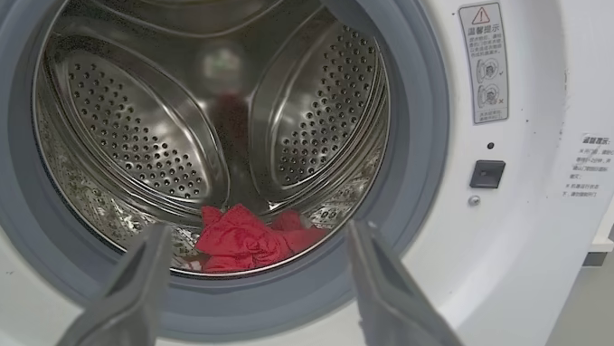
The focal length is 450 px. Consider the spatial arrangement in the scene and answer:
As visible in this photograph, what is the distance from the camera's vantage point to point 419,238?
0.369m

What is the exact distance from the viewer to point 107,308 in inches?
3.06

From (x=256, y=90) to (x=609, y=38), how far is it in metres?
0.476

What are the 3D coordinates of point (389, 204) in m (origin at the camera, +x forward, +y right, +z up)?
(0.358, 0.064, -0.025)

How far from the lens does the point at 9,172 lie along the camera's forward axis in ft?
0.979

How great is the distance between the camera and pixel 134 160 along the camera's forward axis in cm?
70.7

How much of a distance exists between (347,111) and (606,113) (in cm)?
43.7

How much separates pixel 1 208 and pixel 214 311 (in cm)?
18.9

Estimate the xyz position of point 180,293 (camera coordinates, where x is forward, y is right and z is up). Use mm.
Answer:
(404, -120, -113)

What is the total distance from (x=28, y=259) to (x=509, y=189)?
378 millimetres

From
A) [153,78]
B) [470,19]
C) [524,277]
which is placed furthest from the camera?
[153,78]

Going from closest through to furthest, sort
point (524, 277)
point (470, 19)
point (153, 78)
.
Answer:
point (470, 19) < point (524, 277) < point (153, 78)

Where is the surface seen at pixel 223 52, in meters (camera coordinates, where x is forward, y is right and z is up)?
(0.661, -0.124, 0.176)

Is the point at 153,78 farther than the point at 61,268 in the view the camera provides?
Yes

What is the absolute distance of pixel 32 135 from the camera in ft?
1.090

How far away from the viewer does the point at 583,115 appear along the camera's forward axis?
0.319m

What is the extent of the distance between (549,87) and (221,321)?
0.308 m

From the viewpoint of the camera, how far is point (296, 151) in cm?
73.8

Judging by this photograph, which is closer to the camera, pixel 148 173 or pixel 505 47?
pixel 505 47

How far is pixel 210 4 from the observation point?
62.8cm

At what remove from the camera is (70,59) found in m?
0.643

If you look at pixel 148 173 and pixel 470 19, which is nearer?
pixel 470 19

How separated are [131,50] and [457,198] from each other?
20.01 inches
